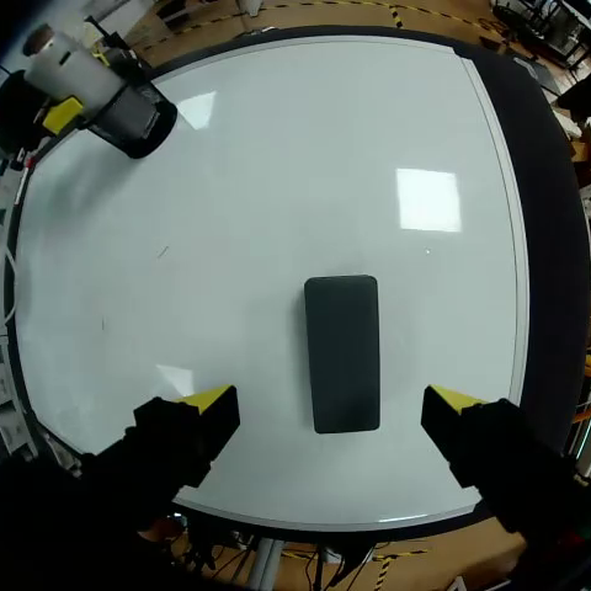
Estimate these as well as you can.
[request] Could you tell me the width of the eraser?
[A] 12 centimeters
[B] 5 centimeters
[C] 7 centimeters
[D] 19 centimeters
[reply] B
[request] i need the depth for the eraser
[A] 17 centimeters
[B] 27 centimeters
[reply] A
